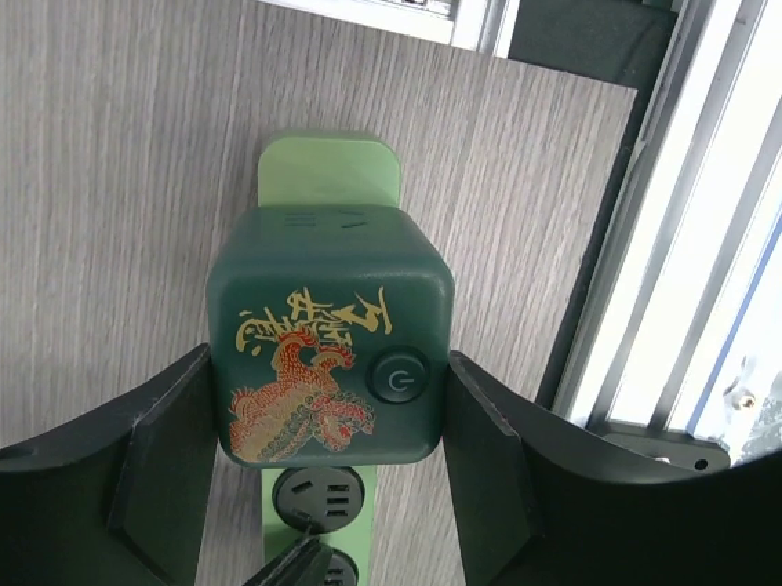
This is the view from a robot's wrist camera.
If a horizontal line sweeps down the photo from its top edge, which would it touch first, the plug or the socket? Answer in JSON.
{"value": "the socket"}
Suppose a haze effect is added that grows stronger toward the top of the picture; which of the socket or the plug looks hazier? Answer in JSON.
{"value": "the socket"}
